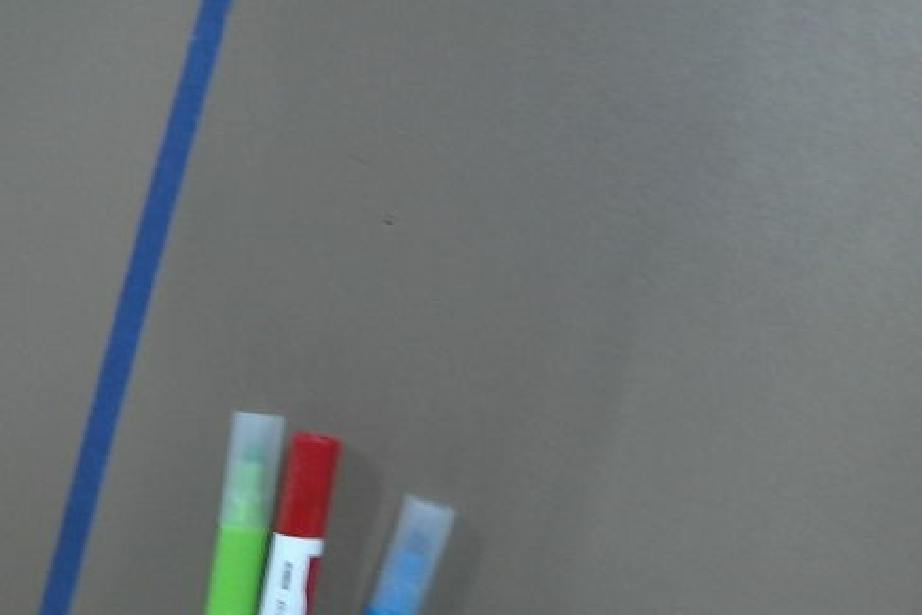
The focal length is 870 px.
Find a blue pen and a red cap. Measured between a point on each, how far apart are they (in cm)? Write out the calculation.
Blue pen: pixel (421, 532), depth ≈ 26.2 cm
Red cap: pixel (313, 453), depth ≈ 26.4 cm
Gap in the image plane ≈ 4.0 cm
Depth gap = 26.4 − 26.2 = 0.2 cm
Distance = √(gap in the image plane² + depth gap²) = √(4.0² + 0.2²) = 4.0 cm
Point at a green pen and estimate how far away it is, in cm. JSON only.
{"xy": [245, 513], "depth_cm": 26.9}
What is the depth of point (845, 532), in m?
0.26
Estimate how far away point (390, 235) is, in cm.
27.5
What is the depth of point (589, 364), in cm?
26.6
